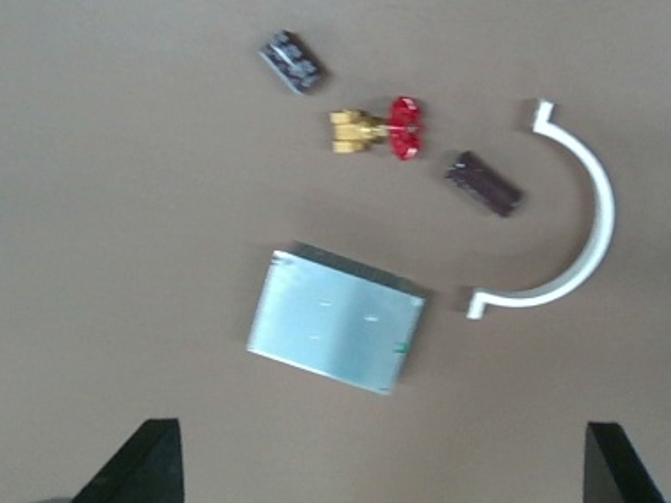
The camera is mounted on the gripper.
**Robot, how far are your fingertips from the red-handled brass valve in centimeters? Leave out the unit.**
42.1

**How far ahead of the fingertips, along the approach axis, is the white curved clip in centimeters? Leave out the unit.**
42.2

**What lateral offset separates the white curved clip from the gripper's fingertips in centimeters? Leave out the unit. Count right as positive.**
14.7

